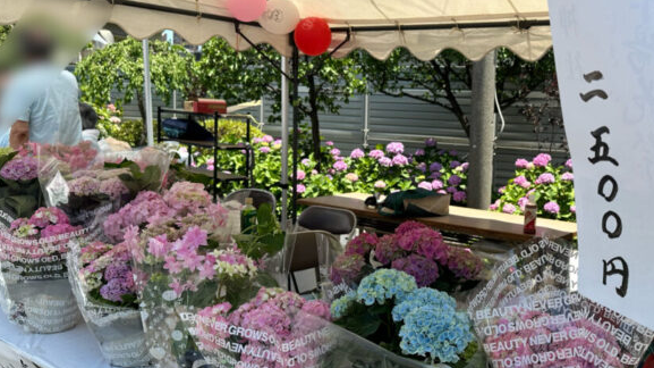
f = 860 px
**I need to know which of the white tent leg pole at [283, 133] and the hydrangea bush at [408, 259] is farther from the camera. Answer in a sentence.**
Of the two, the white tent leg pole at [283, 133] and the hydrangea bush at [408, 259], the farther is the white tent leg pole.

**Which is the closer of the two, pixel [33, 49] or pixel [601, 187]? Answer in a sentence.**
In this photo, of pixel [33, 49] and pixel [601, 187], the one closer to the camera is pixel [601, 187].

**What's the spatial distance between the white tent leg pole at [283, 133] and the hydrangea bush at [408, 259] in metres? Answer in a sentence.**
The white tent leg pole at [283, 133] and the hydrangea bush at [408, 259] sit about 2.74 m from each other.

